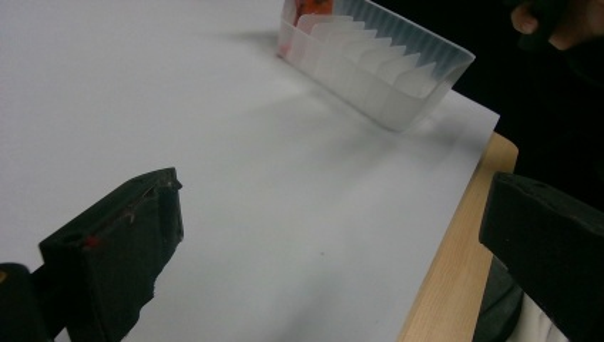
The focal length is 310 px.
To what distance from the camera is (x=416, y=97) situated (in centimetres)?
33.9

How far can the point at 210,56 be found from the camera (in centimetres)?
37.3

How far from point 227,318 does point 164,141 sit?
14.7 centimetres

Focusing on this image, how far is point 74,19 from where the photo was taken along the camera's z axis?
1.126 ft

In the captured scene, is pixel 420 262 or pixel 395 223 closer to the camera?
pixel 420 262

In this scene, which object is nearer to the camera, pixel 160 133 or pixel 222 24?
pixel 160 133

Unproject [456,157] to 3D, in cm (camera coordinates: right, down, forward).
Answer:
(18.7, -1.5, 36.9)

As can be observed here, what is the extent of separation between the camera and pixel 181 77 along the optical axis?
318 mm

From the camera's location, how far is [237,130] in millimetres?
280

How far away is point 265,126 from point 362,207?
121 millimetres

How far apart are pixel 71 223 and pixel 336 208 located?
198 millimetres

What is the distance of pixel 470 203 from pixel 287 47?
0.29 metres

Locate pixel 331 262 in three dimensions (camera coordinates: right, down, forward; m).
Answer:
(0.020, 0.062, 0.205)

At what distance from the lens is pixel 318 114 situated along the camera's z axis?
346mm

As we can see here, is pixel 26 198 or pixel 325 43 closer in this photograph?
pixel 26 198

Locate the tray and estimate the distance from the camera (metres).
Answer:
(385, 73), 0.337 metres

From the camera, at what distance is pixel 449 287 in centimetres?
24.0

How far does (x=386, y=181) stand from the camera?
291 mm
